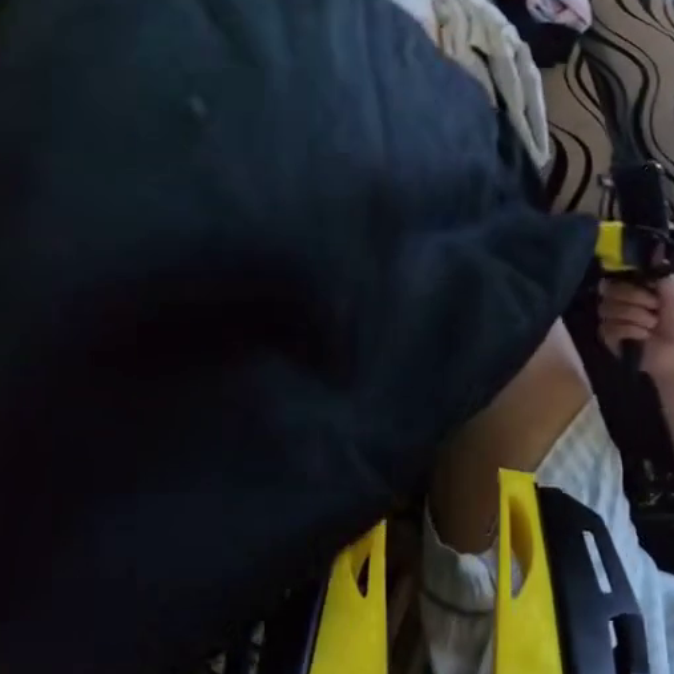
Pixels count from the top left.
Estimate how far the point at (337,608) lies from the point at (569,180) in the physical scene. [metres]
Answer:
0.929
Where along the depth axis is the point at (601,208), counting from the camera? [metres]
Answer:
0.713
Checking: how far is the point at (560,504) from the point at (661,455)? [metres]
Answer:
0.776
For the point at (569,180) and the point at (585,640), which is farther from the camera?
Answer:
point at (569,180)
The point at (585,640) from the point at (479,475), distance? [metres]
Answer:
0.191
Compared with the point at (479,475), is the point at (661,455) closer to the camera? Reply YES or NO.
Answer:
NO
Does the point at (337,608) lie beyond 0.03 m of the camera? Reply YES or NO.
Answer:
YES
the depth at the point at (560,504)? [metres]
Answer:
0.082
